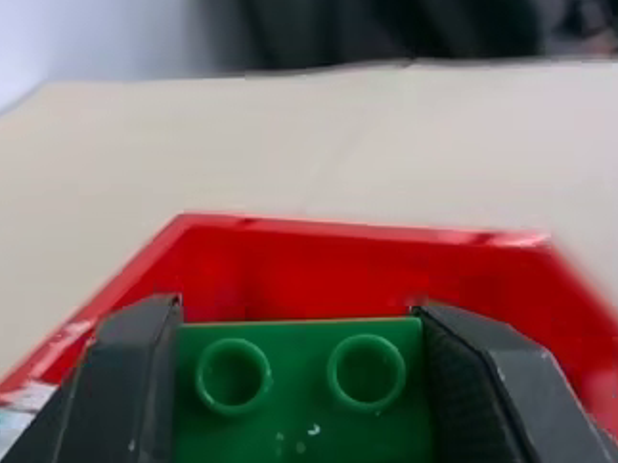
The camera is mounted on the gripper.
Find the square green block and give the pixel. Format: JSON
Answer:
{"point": [305, 450]}
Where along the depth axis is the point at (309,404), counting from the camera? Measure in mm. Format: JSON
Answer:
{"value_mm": 86}
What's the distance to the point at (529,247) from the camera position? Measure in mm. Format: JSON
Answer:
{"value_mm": 251}
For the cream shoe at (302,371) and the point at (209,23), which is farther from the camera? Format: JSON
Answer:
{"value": null}
